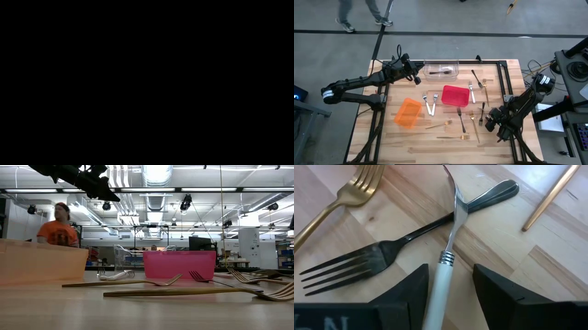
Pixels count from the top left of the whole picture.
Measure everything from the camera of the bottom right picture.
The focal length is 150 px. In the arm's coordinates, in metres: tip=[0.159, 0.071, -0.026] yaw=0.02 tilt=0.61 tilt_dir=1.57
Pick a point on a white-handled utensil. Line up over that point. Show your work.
White-handled utensil: pixel (441, 280)
Spot straight below the gripper: (454, 272)
Gap right in the image ~ -0.009 m
Gap up in the image ~ -0.006 m
Image right, in the arm's axes = (cos(yaw), sin(yaw)) = (cos(0.02), sin(0.02)) = (1.000, 0.020)
Image up, in the arm's axes = (-sin(yaw), cos(yaw)) = (-0.020, 1.000)
Move = gap right * image right + gap up * image up = -0.009 * (1.000, 0.020) + (-0.006) * (-0.020, 1.000) = (-0.009, -0.006) m
Goal = tip + move = (0.159, 0.071) + (-0.009, -0.006) = (0.150, 0.065) m
Distance to move = sqrt((-0.009)**2 + (-0.006)**2) = 0.011 m
Already lined up (within 0.02 m)? 0.011 < 0.02, so yes
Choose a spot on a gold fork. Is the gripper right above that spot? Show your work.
Gold fork: pixel (353, 190)
Spot straight below the gripper: (454, 272)
Gap right in the image ~ -0.089 m
Gap up in the image ~ 0.073 m
Image right, in the arm's axes = (cos(yaw), sin(yaw)) = (cos(0.02), sin(0.02)) = (1.000, 0.020)
Image up, in the arm's axes = (-sin(yaw), cos(yaw)) = (-0.020, 1.000)
Move = gap right * image right + gap up * image up = -0.089 * (1.000, 0.020) + 0.073 * (-0.020, 1.000) = (-0.090, 0.071) m
Goal = tip + move = (0.159, 0.071) + (-0.090, 0.071) = (0.069, 0.142) m
Distance to move = sqrt((-0.090)**2 + 0.071**2) = 0.115 m
Lined up (within 0.02 m)? 0.115 >= 0.02, so no
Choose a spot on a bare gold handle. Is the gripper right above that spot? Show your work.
Bare gold handle: pixel (551, 194)
Spot straight below the gripper: (454, 272)
Gap right in the image ~ 0.084 m
Gap up in the image ~ 0.064 m
Image right, in the arm's axes = (cos(yaw), sin(yaw)) = (cos(0.02), sin(0.02)) = (1.000, 0.020)
Image up, in the arm's axes = (-sin(yaw), cos(yaw)) = (-0.020, 1.000)
Move = gap right * image right + gap up * image up = 0.084 * (1.000, 0.020) + 0.064 * (-0.020, 1.000) = (0.083, 0.066) m
Goal = tip + move = (0.159, 0.071) + (0.083, 0.066) = (0.242, 0.137) m
Distance to move = sqrt(0.083**2 + 0.066**2) = 0.106 m
Lined up (within 0.02 m)? 0.106 >= 0.02, so no
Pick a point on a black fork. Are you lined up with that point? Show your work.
Black fork: pixel (363, 263)
Spot straight below the gripper: (454, 272)
Gap right in the image ~ -0.070 m
Gap up in the image ~ 0.006 m
Image right, in the arm's axes = (cos(yaw), sin(yaw)) = (cos(0.02), sin(0.02)) = (1.000, 0.020)
Image up, in the arm's axes = (-sin(yaw), cos(yaw)) = (-0.020, 1.000)
Move = gap right * image right + gap up * image up = -0.070 * (1.000, 0.020) + 0.006 * (-0.020, 1.000) = (-0.070, 0.005) m
Goal = tip + move = (0.159, 0.071) + (-0.070, 0.005) = (0.089, 0.076) m
Distance to move = sqrt((-0.070)**2 + 0.005**2) = 0.070 m
Lined up (within 0.02 m)? 0.070 >= 0.02, so no
